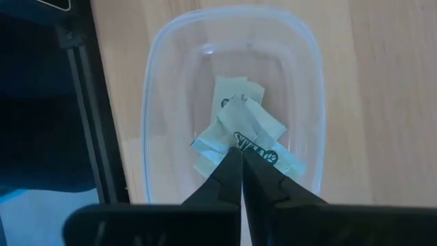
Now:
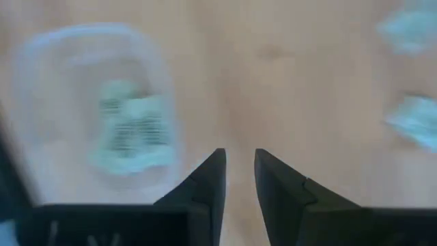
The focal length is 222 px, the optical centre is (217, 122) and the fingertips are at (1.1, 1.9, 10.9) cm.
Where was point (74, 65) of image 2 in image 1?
[201, 53]
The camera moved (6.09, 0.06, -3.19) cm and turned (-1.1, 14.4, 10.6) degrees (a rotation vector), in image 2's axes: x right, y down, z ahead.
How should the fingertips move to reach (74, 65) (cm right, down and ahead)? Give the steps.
In image 1: (201, 53)
Lens distortion: small
Without the rotation = (201, 53) rotated by (1.1, -14.4, -10.6) degrees = (129, 54)
Parallax in x = 129 - 74 = 55 px
Pixels from centre = 129 - 217 = -88 px
Depth = (focal length * move right - pixels from centre * move ahead) / parallax = (222 * 6.09 - (-88) * (-3.19)) / 55 = (1351.98 - 280.72) / 55 = 1071.26 / 55 = 19.5 cm
Right of the camera = (x - centre x) * depth / focal length = (74 - 217) * 19.5 / 222 = -12.6 cm
Down from the camera = (y - centre y) * depth / focal length = (65 - 122) * 19.5 / 222 = -5.0 cm
Offset = (right, down, depth) - fingertips = (-12.6, -5.0, 19.5) - (1.1, 1.9, 10.9) = (-13.7, -6.9, 8.6) cm
Between the fingers? no
